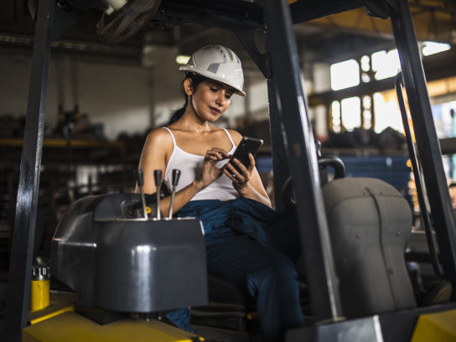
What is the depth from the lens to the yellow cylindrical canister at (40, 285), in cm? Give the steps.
Edges: (40, 265), (39, 310)
Real size across the line of sight ≈ 19.2 cm
Size in pixels = √((40 − 39)² + (310 − 265)²) = 45 px
Focal length ≈ 550 px
Depth = focal length × real size / size in pixels = 550 × 19.2 / 45 = 234.7 cm
